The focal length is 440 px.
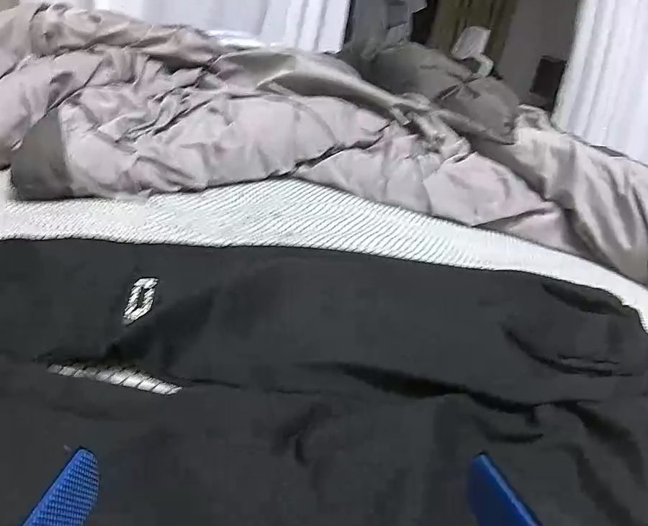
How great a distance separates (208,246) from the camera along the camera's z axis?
54.6 centimetres

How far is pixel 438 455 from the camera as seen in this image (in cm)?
29.8

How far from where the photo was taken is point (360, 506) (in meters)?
0.258

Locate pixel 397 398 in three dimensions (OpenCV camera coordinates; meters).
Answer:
(0.064, 0.113, 0.362)

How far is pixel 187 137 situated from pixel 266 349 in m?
0.439

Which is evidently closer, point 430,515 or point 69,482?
point 69,482

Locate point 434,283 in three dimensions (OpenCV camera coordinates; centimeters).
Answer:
(13.9, 2.3, 54.9)

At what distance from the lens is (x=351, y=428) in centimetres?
31.5

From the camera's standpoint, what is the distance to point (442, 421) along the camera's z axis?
33.1 cm

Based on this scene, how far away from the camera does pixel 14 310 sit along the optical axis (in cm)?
35.3

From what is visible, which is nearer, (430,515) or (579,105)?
(430,515)

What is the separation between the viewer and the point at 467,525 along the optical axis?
0.252 metres

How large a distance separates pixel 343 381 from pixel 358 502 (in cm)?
12.0

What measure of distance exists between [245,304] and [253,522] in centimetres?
24.0

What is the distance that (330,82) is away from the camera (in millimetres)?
775

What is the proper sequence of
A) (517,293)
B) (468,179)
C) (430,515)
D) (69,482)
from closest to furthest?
(69,482) < (430,515) < (517,293) < (468,179)

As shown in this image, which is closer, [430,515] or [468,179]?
[430,515]

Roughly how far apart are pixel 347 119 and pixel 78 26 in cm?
55.8

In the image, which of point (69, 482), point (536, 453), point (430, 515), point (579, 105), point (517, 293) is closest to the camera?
point (69, 482)

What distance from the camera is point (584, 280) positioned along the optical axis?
2.167 ft

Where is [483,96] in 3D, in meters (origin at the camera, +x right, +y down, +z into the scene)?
(0.312, -0.332, 0.787)

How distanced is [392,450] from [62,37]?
2.897ft

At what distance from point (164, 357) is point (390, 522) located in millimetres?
225
